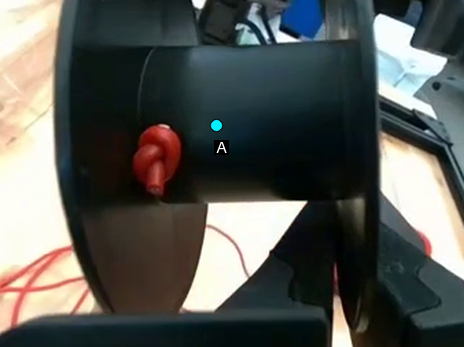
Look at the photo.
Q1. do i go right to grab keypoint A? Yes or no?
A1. no

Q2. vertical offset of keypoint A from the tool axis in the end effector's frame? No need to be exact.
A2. Offset is 3 cm up.

